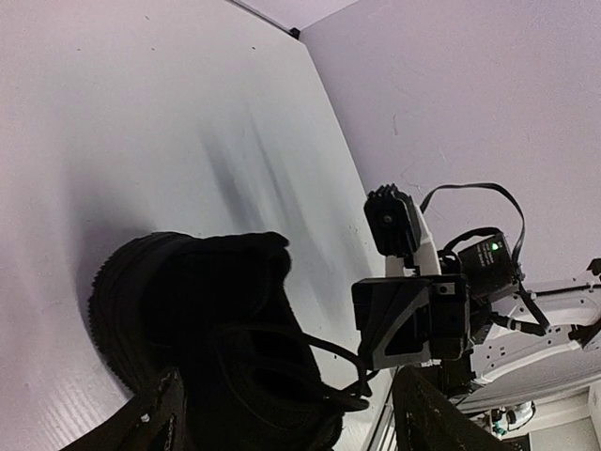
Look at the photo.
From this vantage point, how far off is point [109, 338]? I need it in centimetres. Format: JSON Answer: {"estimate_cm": 14.6}
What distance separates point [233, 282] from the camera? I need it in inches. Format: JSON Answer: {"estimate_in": 5.2}
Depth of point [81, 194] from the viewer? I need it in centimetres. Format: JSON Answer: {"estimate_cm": 17.3}
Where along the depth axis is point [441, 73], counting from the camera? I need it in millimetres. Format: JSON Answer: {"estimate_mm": 568}
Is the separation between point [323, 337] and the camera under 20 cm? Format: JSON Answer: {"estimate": false}
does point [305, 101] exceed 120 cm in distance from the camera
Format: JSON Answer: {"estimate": false}
